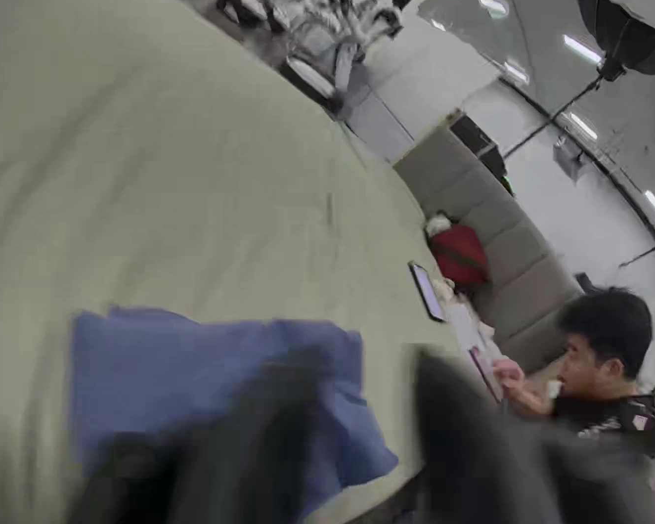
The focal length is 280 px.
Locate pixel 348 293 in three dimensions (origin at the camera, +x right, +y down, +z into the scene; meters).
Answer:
(0.031, 0.049, 0.428)

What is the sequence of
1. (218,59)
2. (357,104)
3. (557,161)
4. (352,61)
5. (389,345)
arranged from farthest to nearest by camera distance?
1. (557,161)
2. (357,104)
3. (352,61)
4. (218,59)
5. (389,345)

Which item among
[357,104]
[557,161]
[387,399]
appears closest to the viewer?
[387,399]

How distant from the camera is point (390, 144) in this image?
111.42 inches

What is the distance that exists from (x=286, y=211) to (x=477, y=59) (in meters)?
3.12

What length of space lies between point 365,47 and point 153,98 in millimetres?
2310

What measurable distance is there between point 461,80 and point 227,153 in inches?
116.32

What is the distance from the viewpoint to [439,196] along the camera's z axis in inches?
43.71

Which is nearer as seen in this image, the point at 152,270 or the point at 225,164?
the point at 152,270

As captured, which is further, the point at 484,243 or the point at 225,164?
the point at 484,243

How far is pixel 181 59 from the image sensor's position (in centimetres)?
45.4

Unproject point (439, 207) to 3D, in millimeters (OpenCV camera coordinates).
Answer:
(470, -225, 1099)

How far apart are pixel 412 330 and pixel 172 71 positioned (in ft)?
2.21

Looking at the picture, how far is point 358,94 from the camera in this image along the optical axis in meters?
3.17

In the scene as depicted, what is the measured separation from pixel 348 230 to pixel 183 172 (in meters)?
0.34

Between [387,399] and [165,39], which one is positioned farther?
[165,39]

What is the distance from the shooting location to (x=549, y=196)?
5.26 m

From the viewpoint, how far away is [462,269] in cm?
83.4

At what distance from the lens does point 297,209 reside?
46.4 cm

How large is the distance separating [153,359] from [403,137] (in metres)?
3.05

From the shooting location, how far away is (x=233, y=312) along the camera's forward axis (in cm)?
26.4

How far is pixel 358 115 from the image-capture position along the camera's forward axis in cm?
312.9

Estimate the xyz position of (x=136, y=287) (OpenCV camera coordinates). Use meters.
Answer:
(-0.159, 0.026, 0.202)
